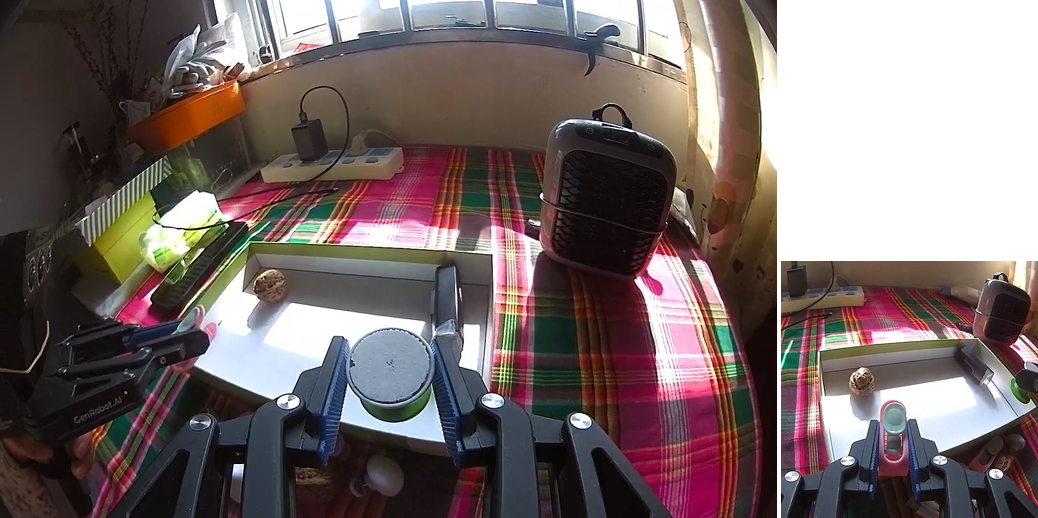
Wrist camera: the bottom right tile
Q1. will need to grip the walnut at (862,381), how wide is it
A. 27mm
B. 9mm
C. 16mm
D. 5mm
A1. A.

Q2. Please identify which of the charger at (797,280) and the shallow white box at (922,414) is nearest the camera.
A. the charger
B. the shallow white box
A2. B.

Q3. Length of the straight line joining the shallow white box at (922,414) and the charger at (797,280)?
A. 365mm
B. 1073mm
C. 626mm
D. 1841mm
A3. A.

